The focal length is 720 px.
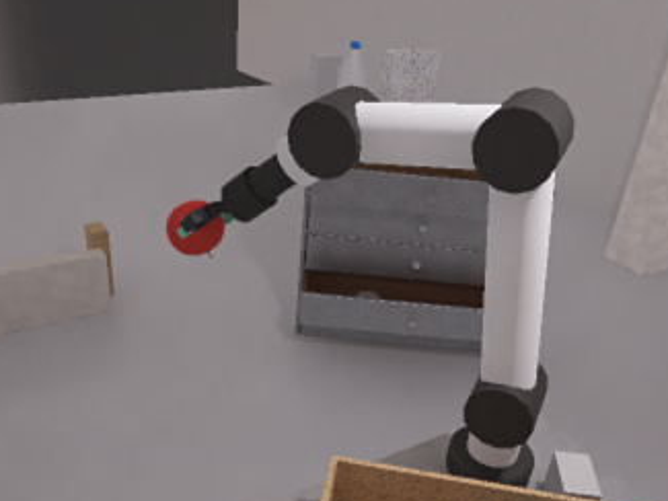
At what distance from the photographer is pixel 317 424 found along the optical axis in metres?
2.153

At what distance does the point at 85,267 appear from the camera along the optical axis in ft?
8.171

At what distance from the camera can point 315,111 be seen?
0.798 m

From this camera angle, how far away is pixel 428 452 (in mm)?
949

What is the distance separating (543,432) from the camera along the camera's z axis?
1008 millimetres

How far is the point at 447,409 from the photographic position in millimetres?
2270
